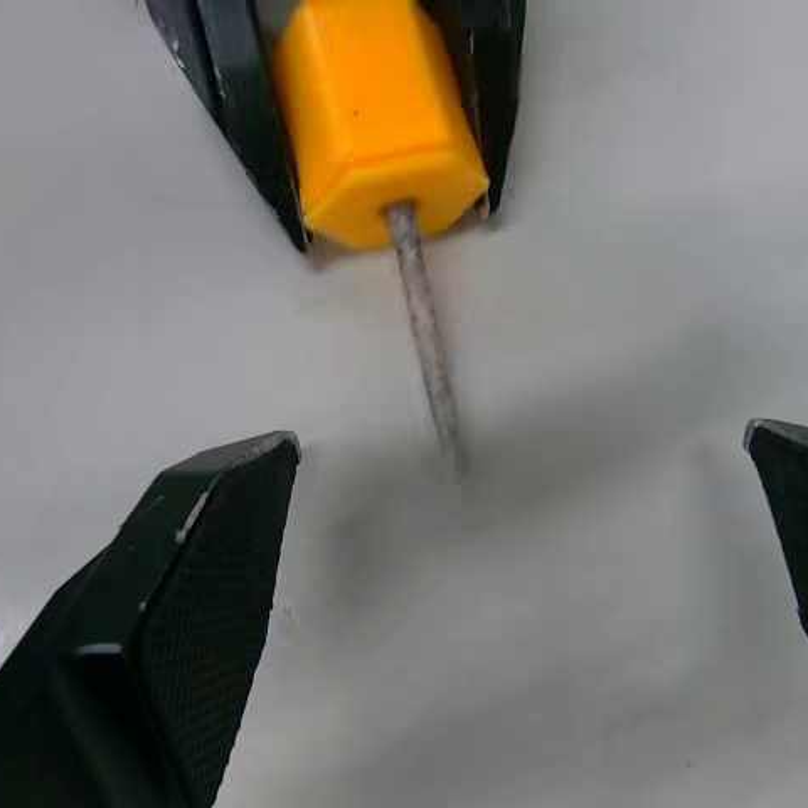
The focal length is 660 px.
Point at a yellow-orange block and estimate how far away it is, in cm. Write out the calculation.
Location: (381, 135)
Edge pixels: (290, 134), (460, 100)
Span in pixels = sqrt((460 - 290)^2 + (134 - 100)^2) = 173 px
Physical span ≈ 2.7 cm
Depth = focal length * physical span / span in pixels = 660 * 2.7 / 173 = 10.3 cm
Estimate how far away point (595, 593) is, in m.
0.11
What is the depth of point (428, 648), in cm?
10.9
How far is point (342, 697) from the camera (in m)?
0.10
